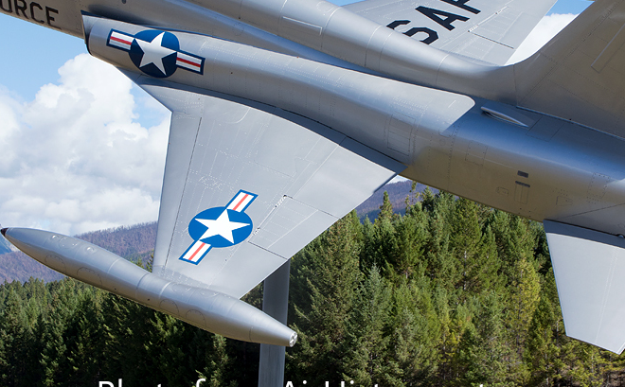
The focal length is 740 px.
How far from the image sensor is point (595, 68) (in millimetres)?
8958

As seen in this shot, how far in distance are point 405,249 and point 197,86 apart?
45.4 meters

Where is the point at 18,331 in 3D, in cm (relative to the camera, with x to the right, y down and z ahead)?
(-2994, 1400, 7623)

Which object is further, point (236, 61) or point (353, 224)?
point (353, 224)

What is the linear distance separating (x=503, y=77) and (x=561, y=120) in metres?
0.90

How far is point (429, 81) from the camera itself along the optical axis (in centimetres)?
993

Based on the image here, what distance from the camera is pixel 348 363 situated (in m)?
41.7

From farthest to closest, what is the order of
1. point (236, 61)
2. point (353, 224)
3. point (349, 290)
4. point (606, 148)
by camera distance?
point (353, 224), point (349, 290), point (236, 61), point (606, 148)

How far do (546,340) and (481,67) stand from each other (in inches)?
1281

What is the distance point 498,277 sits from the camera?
55.0m

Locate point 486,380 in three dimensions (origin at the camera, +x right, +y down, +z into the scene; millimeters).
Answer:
(8638, 9284, 38182)

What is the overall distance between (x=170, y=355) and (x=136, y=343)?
14.3 feet

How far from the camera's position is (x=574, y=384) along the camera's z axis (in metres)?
42.3

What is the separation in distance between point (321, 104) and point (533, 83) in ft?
9.20

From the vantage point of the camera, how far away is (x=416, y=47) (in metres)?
10.2

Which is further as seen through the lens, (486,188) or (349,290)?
(349,290)

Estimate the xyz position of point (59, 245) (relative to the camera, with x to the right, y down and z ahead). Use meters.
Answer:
(-2.94, 0.60, 8.61)

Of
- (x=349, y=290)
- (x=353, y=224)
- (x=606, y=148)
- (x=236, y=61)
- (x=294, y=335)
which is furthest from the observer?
(x=353, y=224)

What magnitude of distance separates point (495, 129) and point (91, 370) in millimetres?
62879

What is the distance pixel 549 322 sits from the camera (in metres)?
39.6

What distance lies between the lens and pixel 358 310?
139ft

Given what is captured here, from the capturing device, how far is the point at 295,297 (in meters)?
46.9

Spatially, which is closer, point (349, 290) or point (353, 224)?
point (349, 290)
